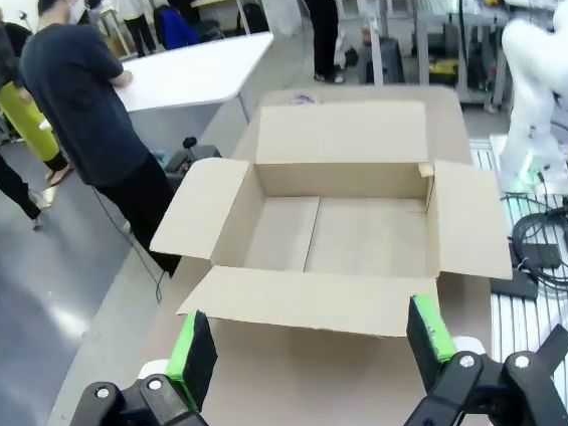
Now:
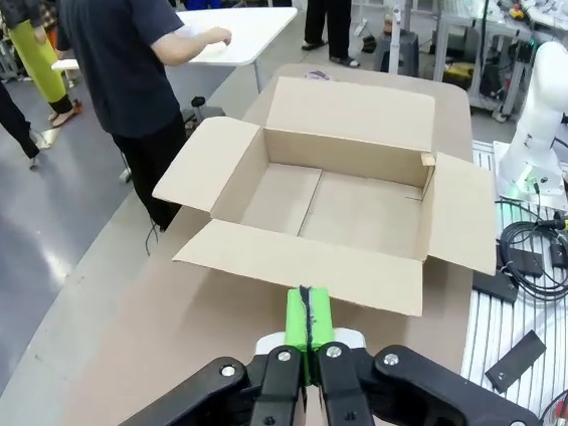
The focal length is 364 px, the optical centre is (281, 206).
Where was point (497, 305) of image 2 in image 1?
[519, 305]
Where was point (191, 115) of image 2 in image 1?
[185, 156]
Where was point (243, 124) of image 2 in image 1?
[233, 162]
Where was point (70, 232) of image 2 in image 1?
[81, 288]
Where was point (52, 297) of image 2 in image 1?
[71, 357]
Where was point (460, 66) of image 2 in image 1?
[445, 64]
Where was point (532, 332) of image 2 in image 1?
[558, 325]
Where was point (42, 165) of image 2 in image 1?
[45, 224]
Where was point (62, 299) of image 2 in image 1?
[81, 358]
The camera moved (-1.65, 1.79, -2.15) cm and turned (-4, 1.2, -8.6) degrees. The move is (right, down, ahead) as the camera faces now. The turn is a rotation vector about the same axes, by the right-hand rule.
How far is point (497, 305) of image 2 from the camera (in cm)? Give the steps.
Same point in image 1: (519, 305)
Lens distortion: too large to triangulate
Estimated depth: about 68.2 cm
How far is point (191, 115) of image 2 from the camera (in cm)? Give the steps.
Same point in image 1: (185, 156)
Lens distortion: small
Without the rotation = (185, 156) rotated by (4, -1.2, 8.6) degrees = (186, 115)
Disparity in x = 186 - 191 = -5 px, too small to triangulate
Estimated depth: about 179.9 cm
